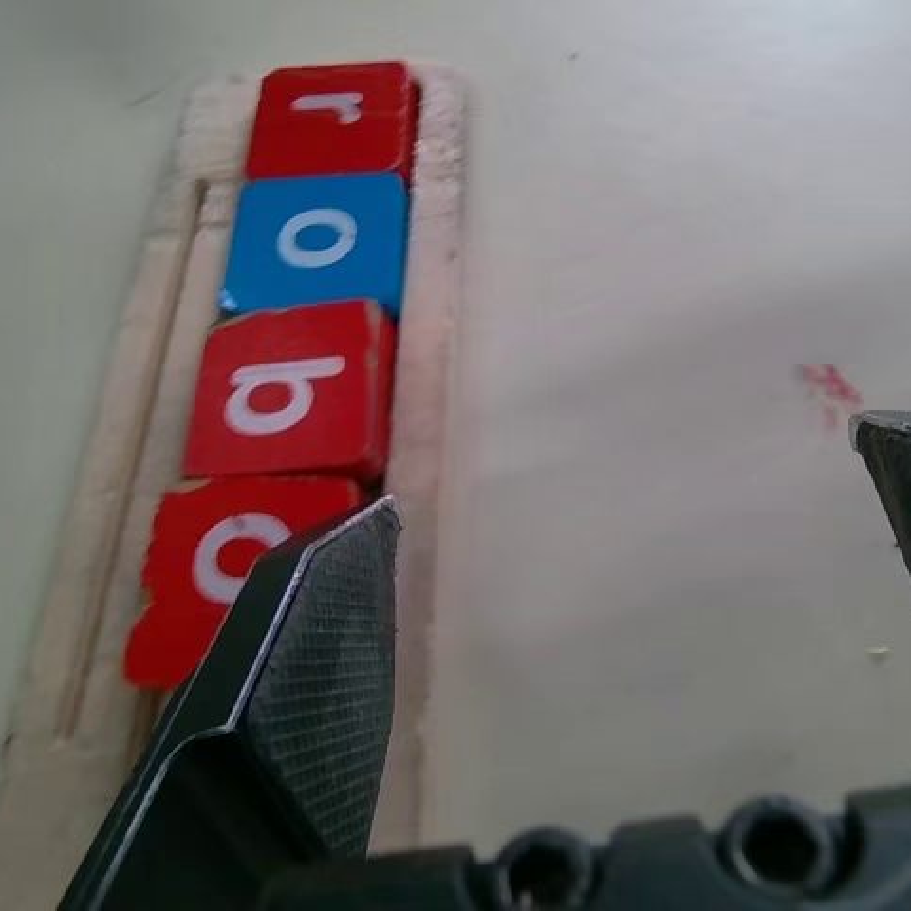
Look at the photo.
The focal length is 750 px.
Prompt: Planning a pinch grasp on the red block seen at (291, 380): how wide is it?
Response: 3.0 centimetres

